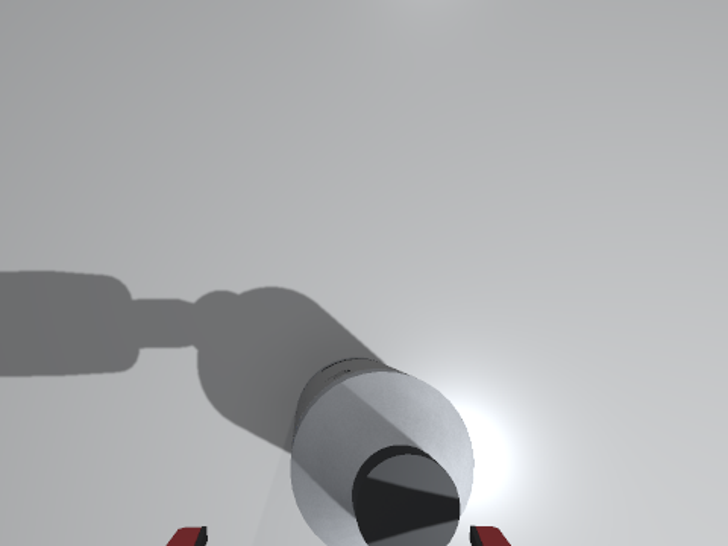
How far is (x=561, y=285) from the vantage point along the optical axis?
0.331 m

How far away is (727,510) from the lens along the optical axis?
327 mm

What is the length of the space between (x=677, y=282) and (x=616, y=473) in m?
0.123

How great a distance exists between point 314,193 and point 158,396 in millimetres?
148

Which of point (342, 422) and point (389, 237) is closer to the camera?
point (342, 422)

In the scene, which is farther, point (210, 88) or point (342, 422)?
point (210, 88)

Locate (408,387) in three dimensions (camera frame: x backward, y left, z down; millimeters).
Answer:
(-197, -16, 42)

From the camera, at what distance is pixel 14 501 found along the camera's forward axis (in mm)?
284

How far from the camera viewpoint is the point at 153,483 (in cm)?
29.3

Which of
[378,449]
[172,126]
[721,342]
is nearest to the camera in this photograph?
[378,449]

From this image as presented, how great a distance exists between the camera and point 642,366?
33.1 centimetres

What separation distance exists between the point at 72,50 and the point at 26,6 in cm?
3.8

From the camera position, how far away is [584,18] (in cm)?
35.2

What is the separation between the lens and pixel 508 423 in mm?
318

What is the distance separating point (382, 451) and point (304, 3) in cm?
28.3

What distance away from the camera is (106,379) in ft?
0.970

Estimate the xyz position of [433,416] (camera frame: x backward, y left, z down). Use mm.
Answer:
(-190, -24, 51)
